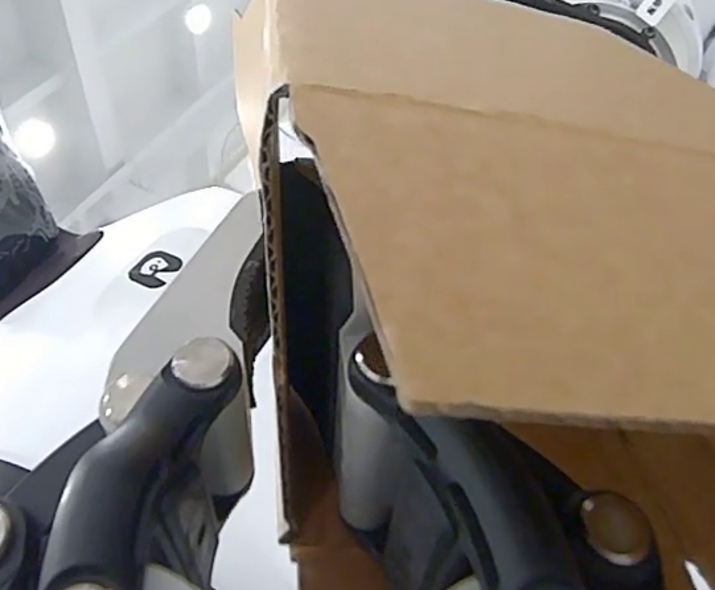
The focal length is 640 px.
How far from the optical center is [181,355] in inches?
3.46

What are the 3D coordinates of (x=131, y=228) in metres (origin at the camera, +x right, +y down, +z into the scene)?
(-0.170, -0.046, 0.454)

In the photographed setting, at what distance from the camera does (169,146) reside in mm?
4798

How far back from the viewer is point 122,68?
4.253 m

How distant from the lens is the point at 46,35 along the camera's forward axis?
3.777 metres

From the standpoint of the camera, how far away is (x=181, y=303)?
10.1 cm

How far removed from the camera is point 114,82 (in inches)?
167.33

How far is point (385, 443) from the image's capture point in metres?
0.086

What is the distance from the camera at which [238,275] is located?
4.17 inches

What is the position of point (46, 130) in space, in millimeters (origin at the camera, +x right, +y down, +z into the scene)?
(-2147, -1088, 4096)

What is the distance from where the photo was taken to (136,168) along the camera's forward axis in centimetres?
459.3
